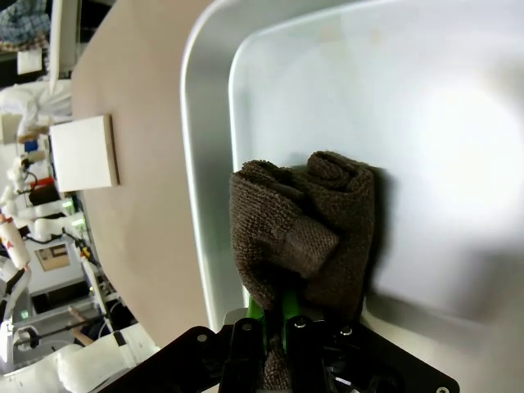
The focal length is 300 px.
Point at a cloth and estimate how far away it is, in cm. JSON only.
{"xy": [303, 223], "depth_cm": 11.2}
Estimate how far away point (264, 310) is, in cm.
11.8
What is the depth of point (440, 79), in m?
0.086
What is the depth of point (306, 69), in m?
0.128
